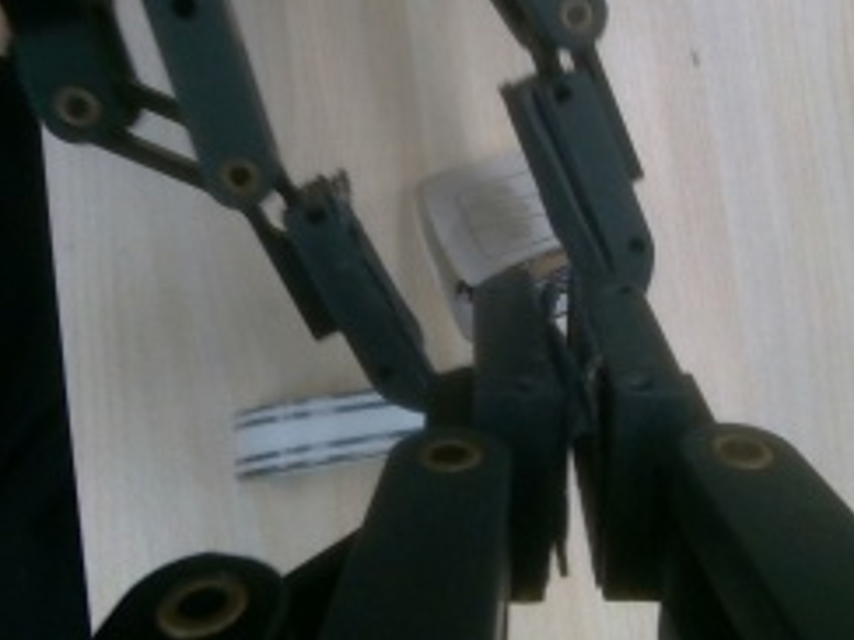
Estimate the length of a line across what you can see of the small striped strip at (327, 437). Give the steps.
True size ≈ 1.7 cm
Endpoints: (321, 400), (332, 462)
Apparent size = √((332 - 321)² + (462 - 400)²) = 63 px
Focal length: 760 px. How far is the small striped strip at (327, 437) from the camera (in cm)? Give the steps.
Depth = focal length · true size / apparent size = 760 · 1.7 / 63 = 20.5 cm
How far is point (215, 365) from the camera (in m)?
0.21
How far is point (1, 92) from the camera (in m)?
0.23
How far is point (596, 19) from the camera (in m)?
0.11
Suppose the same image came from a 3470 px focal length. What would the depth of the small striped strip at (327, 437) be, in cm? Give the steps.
Depth = focal length · true size / apparent size = 3470 · 1.7 / 63 = 93.6 cm
